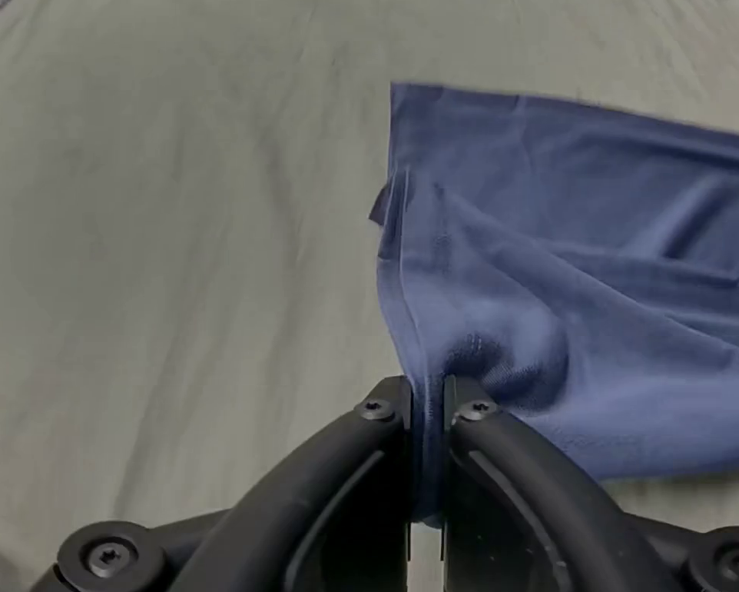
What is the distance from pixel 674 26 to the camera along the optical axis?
384 mm

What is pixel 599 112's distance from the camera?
0.28 m

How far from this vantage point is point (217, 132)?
0.925 feet

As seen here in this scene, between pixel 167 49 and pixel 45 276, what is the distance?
23.0 centimetres

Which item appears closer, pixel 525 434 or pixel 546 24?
pixel 525 434

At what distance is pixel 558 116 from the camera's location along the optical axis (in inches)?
10.90

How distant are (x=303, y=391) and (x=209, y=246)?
9.9 cm

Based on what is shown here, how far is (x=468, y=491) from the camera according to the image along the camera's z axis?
0.08 metres

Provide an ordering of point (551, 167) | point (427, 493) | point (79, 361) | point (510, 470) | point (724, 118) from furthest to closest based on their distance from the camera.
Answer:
point (724, 118) > point (551, 167) > point (79, 361) > point (427, 493) > point (510, 470)

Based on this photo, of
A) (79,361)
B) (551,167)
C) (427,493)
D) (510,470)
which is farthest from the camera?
(551,167)

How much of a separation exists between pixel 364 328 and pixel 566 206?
0.473 ft

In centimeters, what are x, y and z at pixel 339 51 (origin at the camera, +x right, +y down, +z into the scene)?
(-2.9, -20.0, 32.5)

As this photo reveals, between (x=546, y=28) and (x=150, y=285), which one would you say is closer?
(x=150, y=285)

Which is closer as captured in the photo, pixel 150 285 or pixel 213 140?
pixel 150 285

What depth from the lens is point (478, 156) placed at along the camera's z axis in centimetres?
26.7

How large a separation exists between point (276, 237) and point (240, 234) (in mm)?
22

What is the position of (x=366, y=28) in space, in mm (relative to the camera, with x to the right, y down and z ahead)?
(-9, -238, 342)

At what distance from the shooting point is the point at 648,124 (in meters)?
0.27

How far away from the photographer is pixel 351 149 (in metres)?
0.28

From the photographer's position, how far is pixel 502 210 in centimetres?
24.8

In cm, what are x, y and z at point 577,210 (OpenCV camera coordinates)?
(12.9, -4.9, 24.7)

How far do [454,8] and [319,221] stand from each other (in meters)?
0.29

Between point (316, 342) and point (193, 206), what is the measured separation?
0.12 meters
